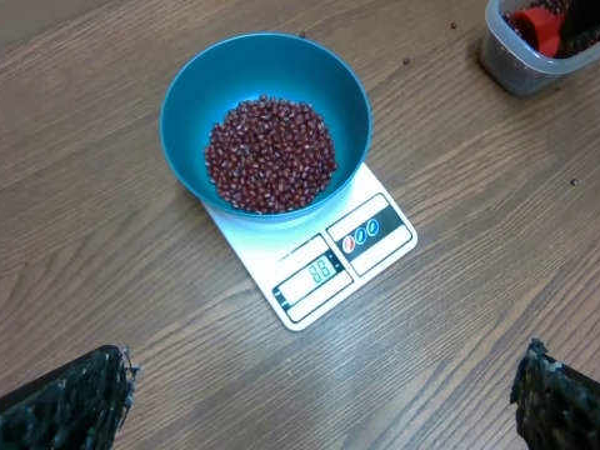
Q: Give the along-axis distance from the fingertip plane to the blue bowl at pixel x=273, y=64. A rough figure will do.
A: About 0.33 meters, forward only.
Q: how far to strafe and how far to raise or lower to aim at the blue bowl
A rough figure will do.
A: Adjust 0.05 meters to the left and 0.04 meters up.
Q: Along the gripper's pointing direction, how far is the fingertip plane from the white scale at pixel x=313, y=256? A rough figure will do.
A: Something like 0.25 meters.
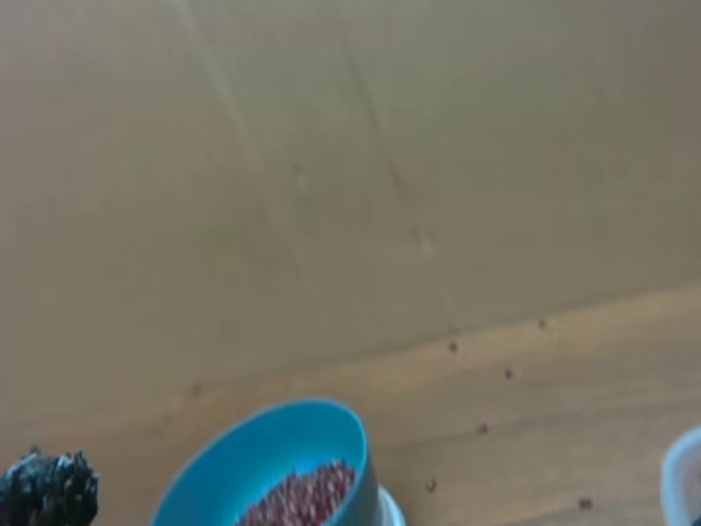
Q: Give the along-axis distance from the fingertip plane to the blue bowl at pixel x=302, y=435. A rough figure will do.
A: About 0.34 meters, forward only.
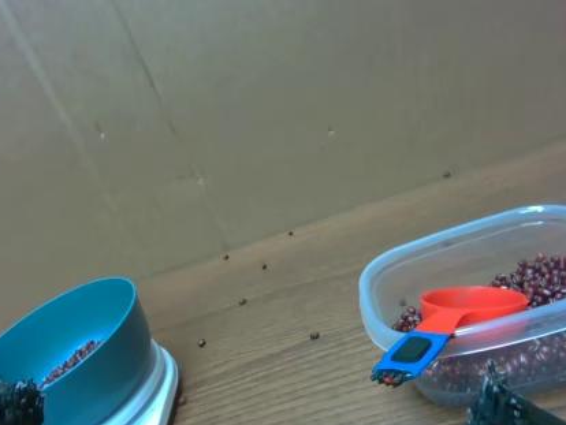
Q: Give the along-axis distance from the fingertip plane to the blue bowl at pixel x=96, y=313. A rough figure will do.
A: About 0.31 meters, forward only.
